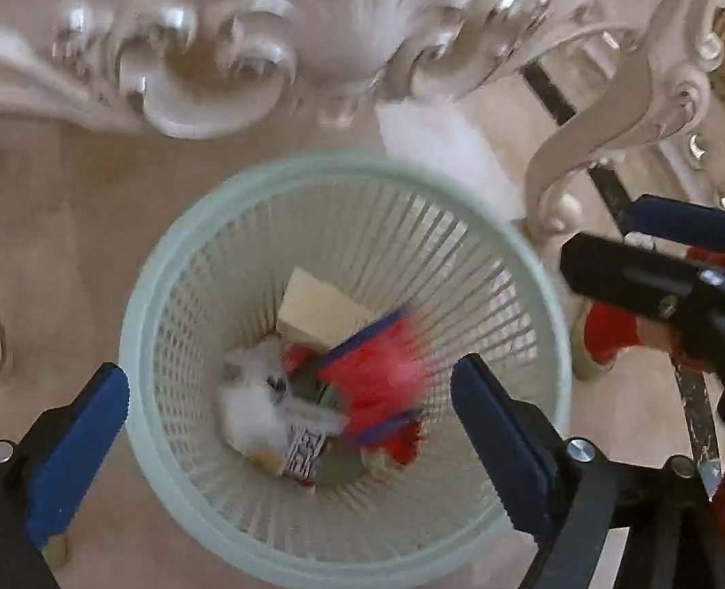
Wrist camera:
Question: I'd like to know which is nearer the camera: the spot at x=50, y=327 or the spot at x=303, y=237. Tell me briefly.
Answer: The closer one is the spot at x=303, y=237.

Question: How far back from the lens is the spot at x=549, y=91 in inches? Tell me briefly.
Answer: The depth is 28.9in.

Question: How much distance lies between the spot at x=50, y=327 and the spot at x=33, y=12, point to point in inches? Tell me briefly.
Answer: Around 15.5in.

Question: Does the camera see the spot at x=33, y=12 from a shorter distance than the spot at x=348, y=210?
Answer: Yep.

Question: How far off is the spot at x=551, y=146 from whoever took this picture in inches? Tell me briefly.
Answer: That's 17.4in.

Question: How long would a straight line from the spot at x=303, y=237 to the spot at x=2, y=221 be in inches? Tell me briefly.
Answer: Best guess: 17.4in.

